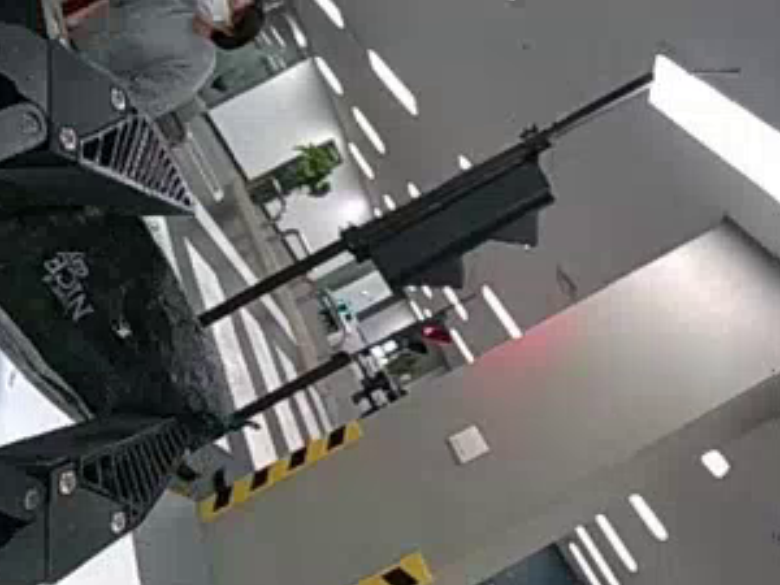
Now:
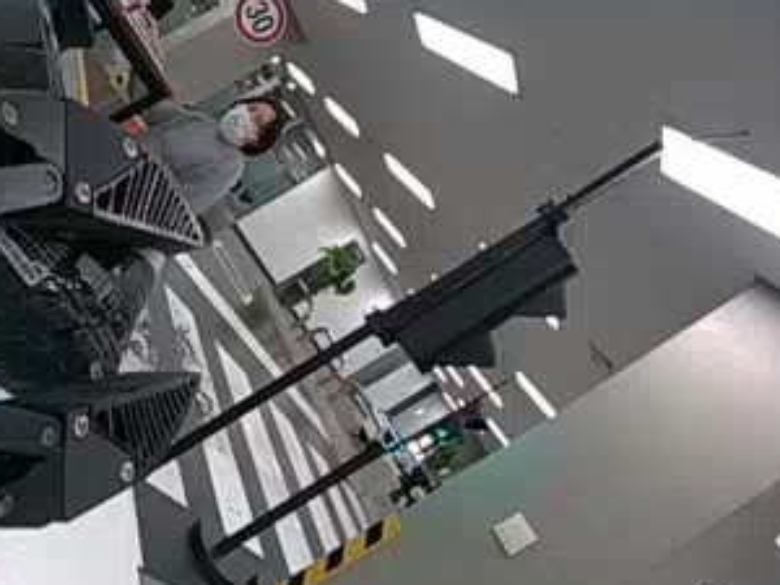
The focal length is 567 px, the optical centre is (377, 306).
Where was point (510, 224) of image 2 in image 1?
[493, 146]
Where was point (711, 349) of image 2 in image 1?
[670, 286]
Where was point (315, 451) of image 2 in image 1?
[282, 352]
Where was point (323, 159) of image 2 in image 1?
[303, 50]
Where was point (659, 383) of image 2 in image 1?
[617, 317]
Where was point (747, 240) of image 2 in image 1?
[721, 179]
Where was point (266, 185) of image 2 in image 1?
[241, 72]
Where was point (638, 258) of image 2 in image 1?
[614, 187]
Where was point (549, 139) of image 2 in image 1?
[541, 53]
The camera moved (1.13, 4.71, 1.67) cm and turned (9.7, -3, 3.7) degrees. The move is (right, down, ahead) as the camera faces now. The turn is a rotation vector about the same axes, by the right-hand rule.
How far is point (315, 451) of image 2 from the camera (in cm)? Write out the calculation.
In image 1: (282, 352)
Lens distortion: small
Corrected for the turn = (282, 352) rotated by (-9.7, 3, -3.7) degrees = (316, 455)
Shift in y = 455 − 451 = 4 px, too small to triangulate
Depth by eye ≈ 617.6 cm
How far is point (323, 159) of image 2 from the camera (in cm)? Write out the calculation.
In image 1: (303, 50)
Lens distortion: small
Corrected for the turn = (303, 50) rotated by (-9.7, 3, -3.7) degrees = (324, 163)
Shift in y = 163 − 159 = 4 px, too small to triangulate
Depth by eye ≈ 934.1 cm
